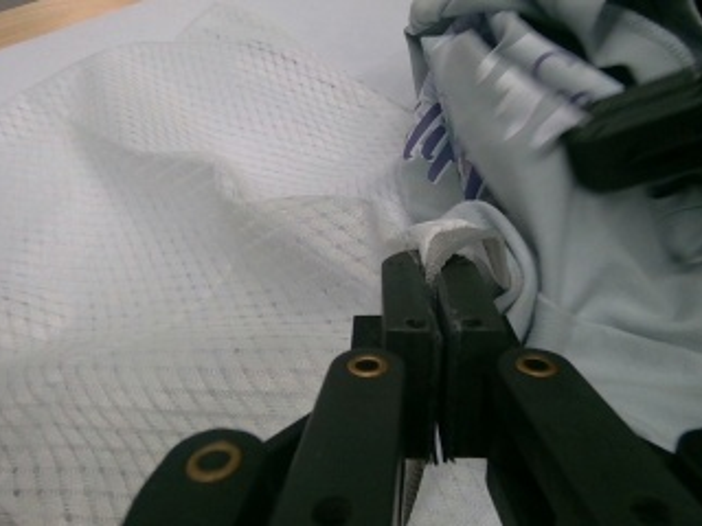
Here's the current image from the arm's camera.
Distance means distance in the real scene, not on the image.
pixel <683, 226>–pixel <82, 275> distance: 9.0 inches
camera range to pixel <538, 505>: 2.3 inches
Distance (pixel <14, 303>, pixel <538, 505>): 8.1 inches
